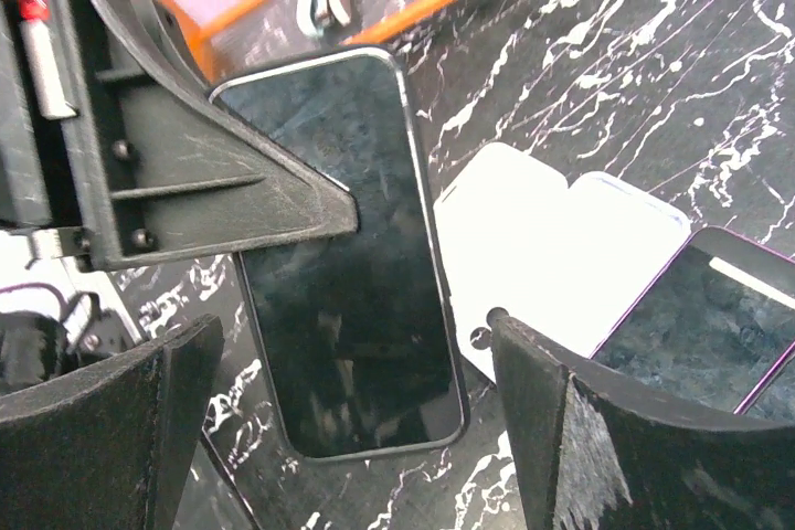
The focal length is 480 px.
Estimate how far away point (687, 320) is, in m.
0.267
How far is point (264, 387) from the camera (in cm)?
39.6
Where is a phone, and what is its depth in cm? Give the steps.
Position in the image: (348, 292)
Edge pixels: (304, 60), (374, 455)
Size in pixels = √((374 − 304)² + (455 − 60)²) = 401 px
Actual size ≈ 14.6 cm
Distance = focal length × actual size ÷ size in pixels = 480 × 14.6 ÷ 401 = 17.5 cm
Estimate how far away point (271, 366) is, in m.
0.182
